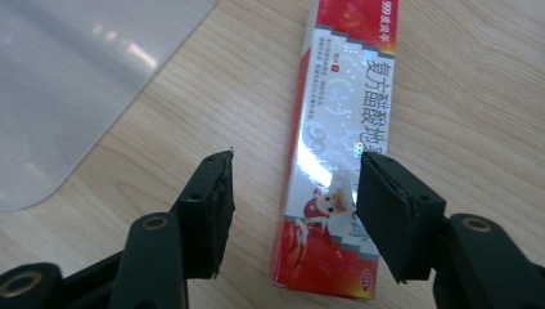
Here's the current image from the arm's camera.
Camera-to-spot at pixel (474, 22) range? A rough figure will do. Reply in plain English. Relative to the camera, the spot at pixel (474, 22) sits at a depth of 0.16 m.
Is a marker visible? No.
